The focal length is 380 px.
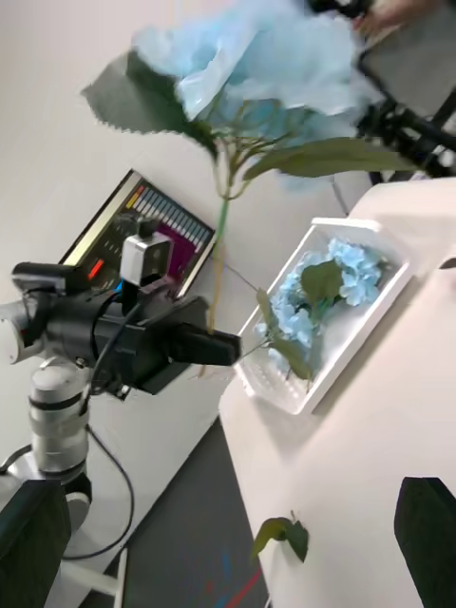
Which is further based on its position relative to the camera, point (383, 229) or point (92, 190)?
point (92, 190)

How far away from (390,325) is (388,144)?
0.568m

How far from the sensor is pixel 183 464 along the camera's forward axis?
2.805 metres

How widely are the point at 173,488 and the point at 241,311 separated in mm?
1438

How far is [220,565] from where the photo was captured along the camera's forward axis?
6.060 ft

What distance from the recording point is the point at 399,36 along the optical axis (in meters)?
2.014

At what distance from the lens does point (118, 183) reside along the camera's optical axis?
217.0cm

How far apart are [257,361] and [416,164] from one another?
0.662 meters

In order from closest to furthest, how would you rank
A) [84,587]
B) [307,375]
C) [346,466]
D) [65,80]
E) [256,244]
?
[346,466] < [307,375] < [65,80] < [256,244] < [84,587]

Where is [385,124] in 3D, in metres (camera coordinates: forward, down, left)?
(0.959, -0.468, -0.420)

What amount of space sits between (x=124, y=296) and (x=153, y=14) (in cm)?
227.1

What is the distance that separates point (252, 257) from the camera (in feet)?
8.010

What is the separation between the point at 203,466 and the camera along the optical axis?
2.543 metres

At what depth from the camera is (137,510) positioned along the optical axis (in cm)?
280.4

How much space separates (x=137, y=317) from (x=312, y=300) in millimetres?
503

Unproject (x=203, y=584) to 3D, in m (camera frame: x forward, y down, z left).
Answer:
(1.871, 1.417, 0.098)

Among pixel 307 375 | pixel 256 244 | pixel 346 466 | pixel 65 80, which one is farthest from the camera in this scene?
pixel 256 244

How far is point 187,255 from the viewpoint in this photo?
7.298 feet

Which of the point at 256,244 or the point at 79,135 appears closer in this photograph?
the point at 79,135

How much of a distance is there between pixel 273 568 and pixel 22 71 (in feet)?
7.813

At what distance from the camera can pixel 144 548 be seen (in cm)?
261.8

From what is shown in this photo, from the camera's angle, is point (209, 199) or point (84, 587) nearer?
point (209, 199)

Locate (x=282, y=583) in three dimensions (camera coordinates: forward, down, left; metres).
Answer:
(0.529, 0.400, -0.085)
